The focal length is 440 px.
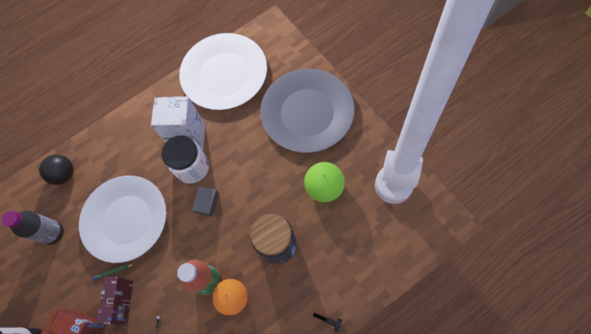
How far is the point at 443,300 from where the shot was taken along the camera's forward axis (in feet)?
4.96

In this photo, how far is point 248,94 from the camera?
1.00 m

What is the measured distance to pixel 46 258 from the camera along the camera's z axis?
912mm

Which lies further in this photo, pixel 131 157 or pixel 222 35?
pixel 222 35

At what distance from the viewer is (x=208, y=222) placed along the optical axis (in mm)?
916

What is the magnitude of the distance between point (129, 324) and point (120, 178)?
303 millimetres

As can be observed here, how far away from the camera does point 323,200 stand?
0.87 meters

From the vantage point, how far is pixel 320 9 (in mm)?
1971

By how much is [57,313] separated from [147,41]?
4.836 ft

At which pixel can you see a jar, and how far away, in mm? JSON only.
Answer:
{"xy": [273, 239], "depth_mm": 775}

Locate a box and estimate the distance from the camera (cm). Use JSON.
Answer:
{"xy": [115, 301], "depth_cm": 80.6}

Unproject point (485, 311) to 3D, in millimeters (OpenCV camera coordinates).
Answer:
(649, 492, 1493)

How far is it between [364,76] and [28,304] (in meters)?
1.43

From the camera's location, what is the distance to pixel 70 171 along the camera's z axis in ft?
3.09

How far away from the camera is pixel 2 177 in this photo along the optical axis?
5.869 ft

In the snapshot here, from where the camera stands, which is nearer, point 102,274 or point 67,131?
point 102,274

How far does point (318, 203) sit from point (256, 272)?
18.9 cm

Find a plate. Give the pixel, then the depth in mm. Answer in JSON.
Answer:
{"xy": [122, 218], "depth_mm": 927}

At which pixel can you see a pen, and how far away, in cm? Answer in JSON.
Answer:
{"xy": [112, 271], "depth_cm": 88.5}

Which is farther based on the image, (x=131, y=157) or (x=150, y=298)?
(x=131, y=157)

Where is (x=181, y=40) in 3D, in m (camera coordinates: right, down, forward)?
(-0.516, -0.574, 1.965)
